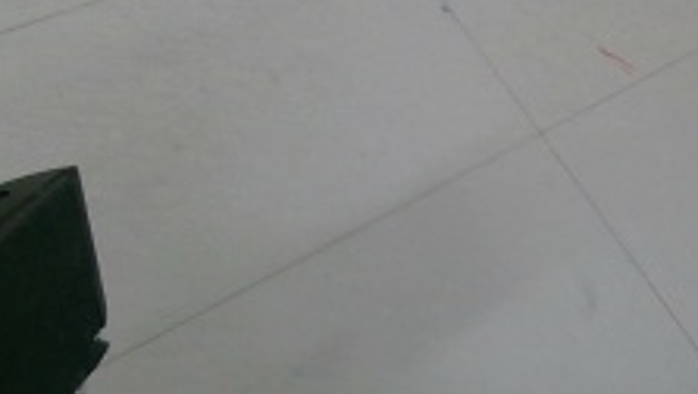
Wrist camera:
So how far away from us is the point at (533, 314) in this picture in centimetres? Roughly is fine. Roughly 18 centimeters.
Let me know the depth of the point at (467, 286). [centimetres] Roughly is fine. Roughly 18 centimeters.
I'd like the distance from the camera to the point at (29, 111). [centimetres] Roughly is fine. Roughly 18 centimeters.
